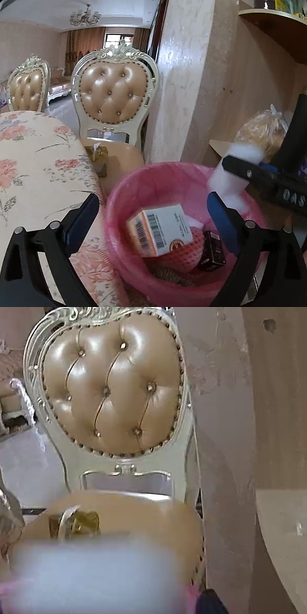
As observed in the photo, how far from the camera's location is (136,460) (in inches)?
36.11

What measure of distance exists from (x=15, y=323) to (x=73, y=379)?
490.4 centimetres

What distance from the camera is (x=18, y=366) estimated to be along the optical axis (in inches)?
181.51

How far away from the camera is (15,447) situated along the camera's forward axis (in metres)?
3.590

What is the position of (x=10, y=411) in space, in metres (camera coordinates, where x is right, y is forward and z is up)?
(-1.741, 3.730, 0.655)

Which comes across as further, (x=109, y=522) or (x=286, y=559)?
(x=109, y=522)

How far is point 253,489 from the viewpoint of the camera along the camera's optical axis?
0.942 ft

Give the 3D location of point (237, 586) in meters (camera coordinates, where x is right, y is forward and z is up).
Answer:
(0.101, 0.344, -0.140)

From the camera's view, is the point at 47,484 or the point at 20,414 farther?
the point at 20,414

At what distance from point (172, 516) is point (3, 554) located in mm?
470

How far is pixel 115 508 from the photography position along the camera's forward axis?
0.788 m

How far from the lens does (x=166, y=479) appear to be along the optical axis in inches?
35.68

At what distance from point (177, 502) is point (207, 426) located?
575mm

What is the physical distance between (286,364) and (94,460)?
0.792 meters

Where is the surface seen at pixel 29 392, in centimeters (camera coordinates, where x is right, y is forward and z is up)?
(-37.6, 94.4, 22.1)

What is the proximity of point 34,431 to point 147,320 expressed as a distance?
3.444 metres

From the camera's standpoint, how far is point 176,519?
774 millimetres

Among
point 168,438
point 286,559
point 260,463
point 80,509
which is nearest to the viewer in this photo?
point 286,559

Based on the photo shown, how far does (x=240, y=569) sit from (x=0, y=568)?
0.281m

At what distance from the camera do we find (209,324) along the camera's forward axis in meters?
0.244

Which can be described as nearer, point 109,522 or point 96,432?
point 109,522

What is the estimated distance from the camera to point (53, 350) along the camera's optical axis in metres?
0.884

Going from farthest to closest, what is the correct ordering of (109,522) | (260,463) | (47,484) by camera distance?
(47,484) → (109,522) → (260,463)
